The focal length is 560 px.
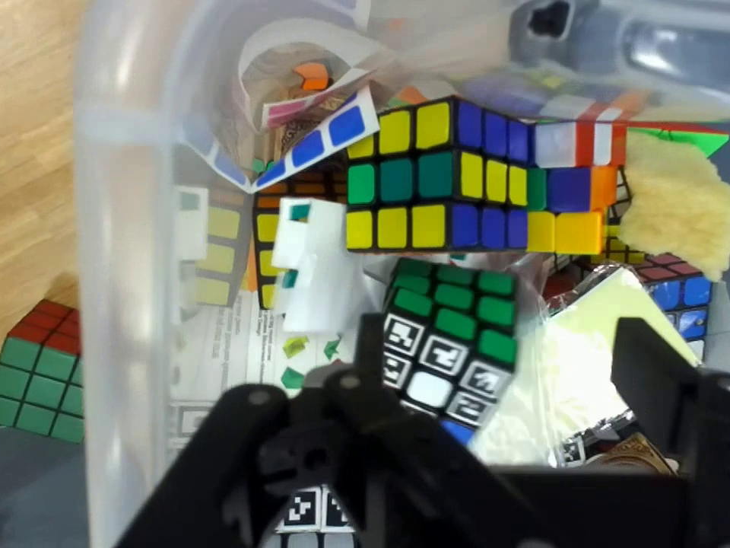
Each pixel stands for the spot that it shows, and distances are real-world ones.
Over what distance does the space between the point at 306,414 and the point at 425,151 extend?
122mm

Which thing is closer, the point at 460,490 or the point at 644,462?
the point at 460,490

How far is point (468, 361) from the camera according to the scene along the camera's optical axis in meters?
0.22

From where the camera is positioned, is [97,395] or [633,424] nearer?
[97,395]

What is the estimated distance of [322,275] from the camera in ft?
0.79

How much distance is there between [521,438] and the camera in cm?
28.1

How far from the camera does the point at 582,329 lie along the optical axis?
0.27 metres

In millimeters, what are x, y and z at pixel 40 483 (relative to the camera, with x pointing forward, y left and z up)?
(398, 221, -144)

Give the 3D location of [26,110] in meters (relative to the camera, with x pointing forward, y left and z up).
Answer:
(0.329, 0.190, 0.092)

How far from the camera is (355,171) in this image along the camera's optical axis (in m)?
0.23

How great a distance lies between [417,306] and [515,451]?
0.11 metres

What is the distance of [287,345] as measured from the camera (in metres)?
0.27

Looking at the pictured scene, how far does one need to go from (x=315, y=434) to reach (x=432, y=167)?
0.12 meters

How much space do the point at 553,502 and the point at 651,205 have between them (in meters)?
0.20

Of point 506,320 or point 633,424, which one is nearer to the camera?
point 506,320

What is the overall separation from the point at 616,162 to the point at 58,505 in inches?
16.53

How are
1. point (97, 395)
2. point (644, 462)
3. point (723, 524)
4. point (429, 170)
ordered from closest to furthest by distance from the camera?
point (723, 524), point (97, 395), point (429, 170), point (644, 462)

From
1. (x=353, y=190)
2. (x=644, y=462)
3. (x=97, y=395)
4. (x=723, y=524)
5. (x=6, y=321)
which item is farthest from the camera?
(x=6, y=321)

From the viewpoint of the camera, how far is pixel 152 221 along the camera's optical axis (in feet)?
0.28

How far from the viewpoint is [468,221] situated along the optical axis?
0.672ft

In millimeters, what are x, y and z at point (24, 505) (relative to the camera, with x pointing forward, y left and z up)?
(402, 234, -160)

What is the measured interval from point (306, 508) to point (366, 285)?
10.3cm

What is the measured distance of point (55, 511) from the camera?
405 millimetres
